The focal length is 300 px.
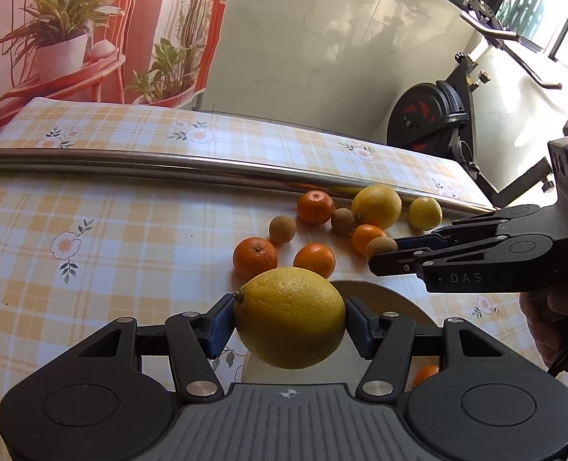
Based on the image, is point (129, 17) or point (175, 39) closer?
point (129, 17)

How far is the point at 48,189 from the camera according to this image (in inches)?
9.68

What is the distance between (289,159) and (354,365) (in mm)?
281

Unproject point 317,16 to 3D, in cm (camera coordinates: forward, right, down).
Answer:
(109.3, 14.7, -97.0)

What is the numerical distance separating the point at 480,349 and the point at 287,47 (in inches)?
55.90

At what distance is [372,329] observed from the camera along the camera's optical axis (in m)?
0.10

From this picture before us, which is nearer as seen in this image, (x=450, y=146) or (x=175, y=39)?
(x=175, y=39)

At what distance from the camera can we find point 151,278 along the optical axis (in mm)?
229

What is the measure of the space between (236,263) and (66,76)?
606mm

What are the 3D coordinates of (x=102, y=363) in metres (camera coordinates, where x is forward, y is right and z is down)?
(0.063, -0.048, 0.035)

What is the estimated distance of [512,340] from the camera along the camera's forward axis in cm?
29.6

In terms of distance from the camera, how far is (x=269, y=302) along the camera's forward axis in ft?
0.40

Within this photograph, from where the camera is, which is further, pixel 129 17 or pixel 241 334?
pixel 129 17

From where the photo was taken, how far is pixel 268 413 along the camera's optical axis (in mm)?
53

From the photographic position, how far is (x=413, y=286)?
31.2cm

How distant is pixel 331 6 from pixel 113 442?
1489 millimetres

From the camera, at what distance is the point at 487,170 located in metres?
1.13

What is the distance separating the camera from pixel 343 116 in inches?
60.33

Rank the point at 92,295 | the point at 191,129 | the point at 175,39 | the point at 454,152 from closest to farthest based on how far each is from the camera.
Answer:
the point at 92,295, the point at 191,129, the point at 175,39, the point at 454,152

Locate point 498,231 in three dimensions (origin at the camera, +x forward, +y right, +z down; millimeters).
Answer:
(168, 148, 1)

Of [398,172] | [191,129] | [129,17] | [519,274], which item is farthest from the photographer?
[129,17]

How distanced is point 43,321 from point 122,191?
0.16m

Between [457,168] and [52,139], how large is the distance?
2.593ft
